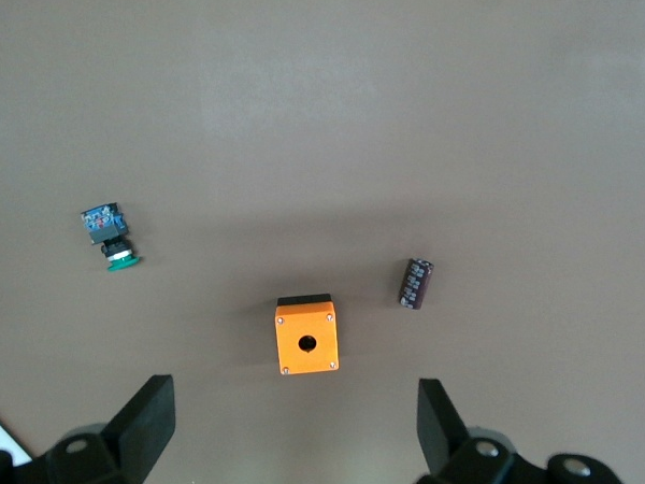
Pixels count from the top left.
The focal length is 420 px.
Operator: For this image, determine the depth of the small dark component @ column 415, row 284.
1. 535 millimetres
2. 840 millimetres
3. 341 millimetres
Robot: 1.
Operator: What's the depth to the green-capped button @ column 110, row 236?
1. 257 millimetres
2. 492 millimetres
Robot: 2.
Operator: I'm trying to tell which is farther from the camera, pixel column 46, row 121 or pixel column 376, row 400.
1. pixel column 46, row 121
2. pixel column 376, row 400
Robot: 2.
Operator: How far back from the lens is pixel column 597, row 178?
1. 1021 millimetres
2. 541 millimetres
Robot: 2.
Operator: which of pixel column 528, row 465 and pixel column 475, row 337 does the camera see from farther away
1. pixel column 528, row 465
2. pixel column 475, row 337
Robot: 2.
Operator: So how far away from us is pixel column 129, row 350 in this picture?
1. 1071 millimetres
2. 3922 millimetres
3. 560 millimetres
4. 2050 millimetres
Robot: 3.
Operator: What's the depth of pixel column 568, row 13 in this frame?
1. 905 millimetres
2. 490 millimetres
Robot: 2.
